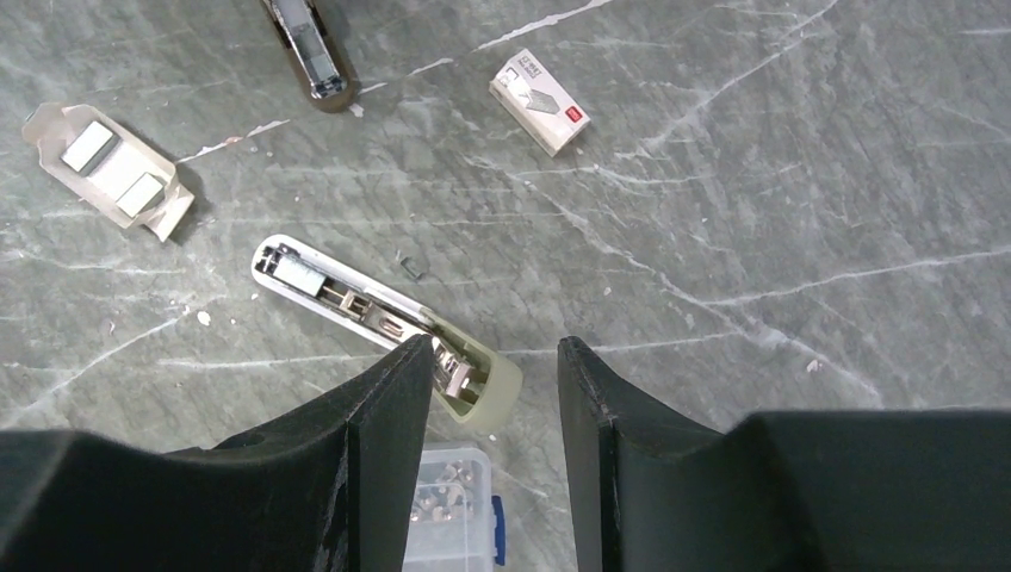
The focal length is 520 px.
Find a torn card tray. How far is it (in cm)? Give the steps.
Pixel: (95, 157)
Endpoints: (83, 198), (130, 133)
Size in the image = √((130 - 83)² + (198 - 133)²) = 80 px
True size ≈ 4.1 cm
Distance from the camera = focal length · true size / size in the image = 520 · 4.1 / 80 = 26.6 cm
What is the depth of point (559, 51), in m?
0.309
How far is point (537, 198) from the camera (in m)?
0.304
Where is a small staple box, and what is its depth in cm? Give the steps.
Pixel: (532, 94)
Endpoints: (504, 66), (572, 138)
Size in the image = √((572 - 504)² + (138 - 66)²) = 99 px
True size ≈ 5.4 cm
Distance from the camera = focal length · true size / size in the image = 520 · 5.4 / 99 = 28.4 cm
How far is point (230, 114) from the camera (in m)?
0.285
